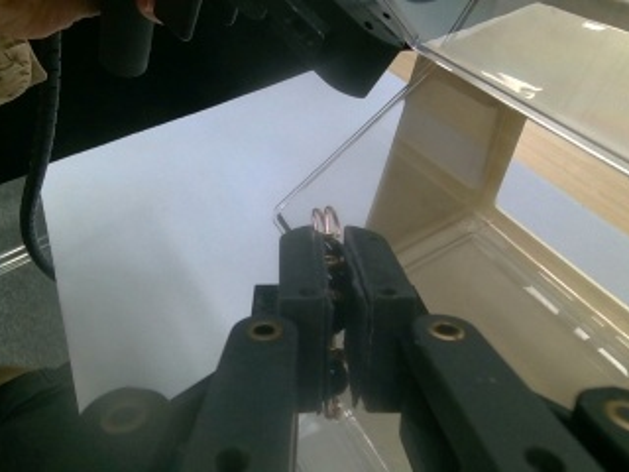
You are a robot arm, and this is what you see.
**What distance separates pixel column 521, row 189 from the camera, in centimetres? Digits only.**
46.2

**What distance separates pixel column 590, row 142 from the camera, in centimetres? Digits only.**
12.4

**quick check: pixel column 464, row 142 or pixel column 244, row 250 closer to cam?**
pixel column 464, row 142

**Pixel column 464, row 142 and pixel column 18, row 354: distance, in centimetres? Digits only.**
131.5

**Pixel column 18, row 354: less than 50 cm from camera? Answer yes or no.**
No.

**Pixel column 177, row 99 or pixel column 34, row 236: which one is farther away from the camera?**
pixel column 177, row 99

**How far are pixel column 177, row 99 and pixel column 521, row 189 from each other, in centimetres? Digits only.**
99.4

